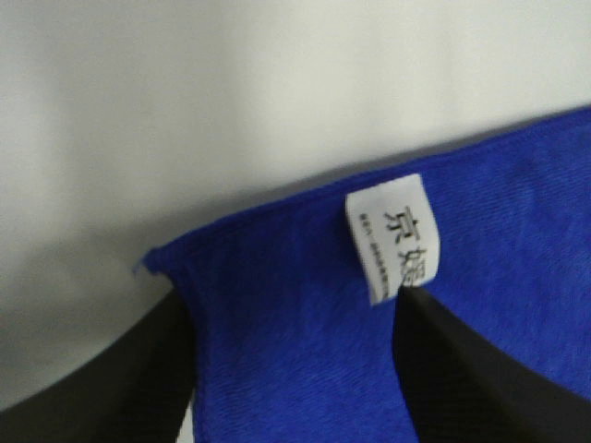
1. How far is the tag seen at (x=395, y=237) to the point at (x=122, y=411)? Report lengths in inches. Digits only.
3.2
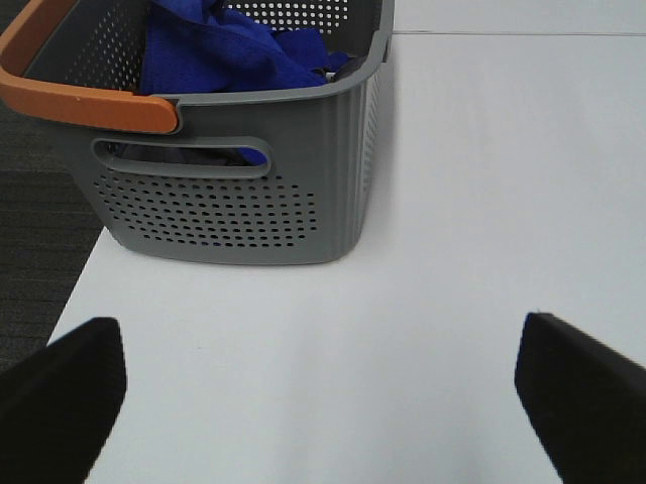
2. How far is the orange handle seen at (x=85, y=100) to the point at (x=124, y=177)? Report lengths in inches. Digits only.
3.0
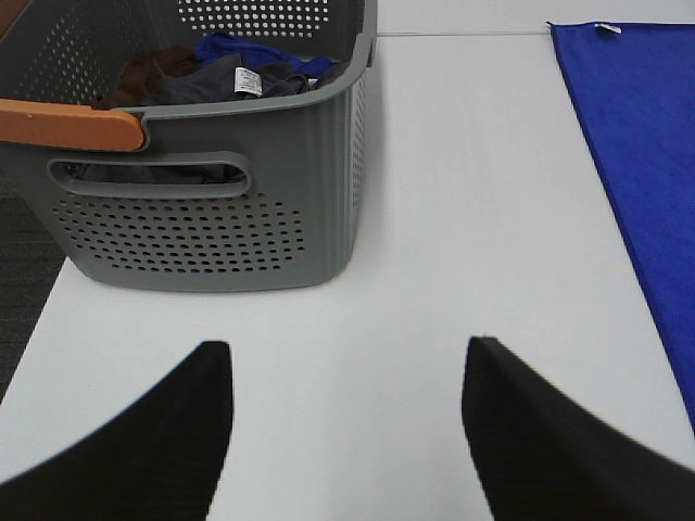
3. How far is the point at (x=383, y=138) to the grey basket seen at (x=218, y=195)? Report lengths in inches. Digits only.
10.5
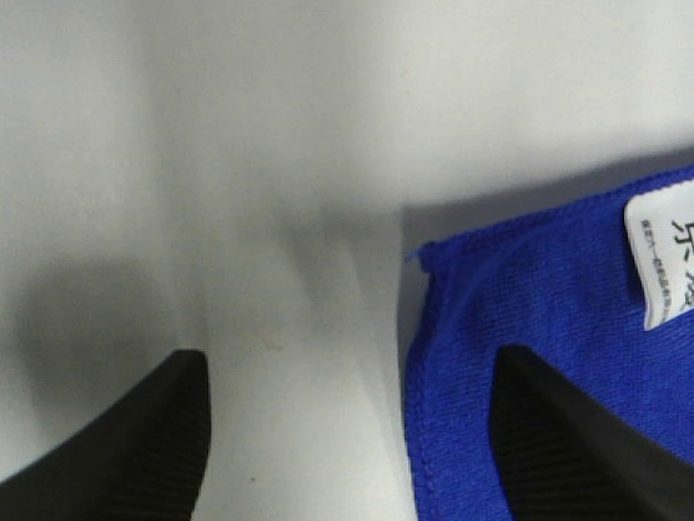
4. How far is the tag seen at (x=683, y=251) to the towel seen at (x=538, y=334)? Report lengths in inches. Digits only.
1.5
